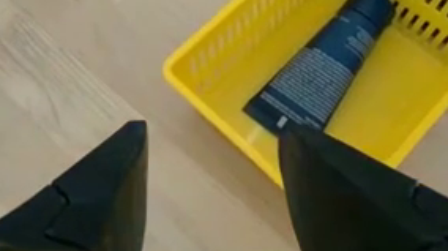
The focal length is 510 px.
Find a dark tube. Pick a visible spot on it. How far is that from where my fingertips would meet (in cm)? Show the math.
Where the fingertips would meet: at (214, 144), depth ≈ 10.9 cm
Dark tube: at (319, 74), depth ≈ 29.3 cm
Ahead = object depth - fingertip depth = 29.3 - 10.9 = 18.4 cm
Right of the fingertips ≈ 7.8 cm
Down from the fingertips ≈ -0.8 cm
Total distance = √(ahead² + right² + down²) = √(18.4² + 7.8² + (-0.8)²) = 20.0 cm
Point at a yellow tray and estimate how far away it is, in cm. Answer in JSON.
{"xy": [395, 95], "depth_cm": 29.7}
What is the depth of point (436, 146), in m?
0.289
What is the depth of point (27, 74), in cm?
33.2
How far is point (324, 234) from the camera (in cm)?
8.5
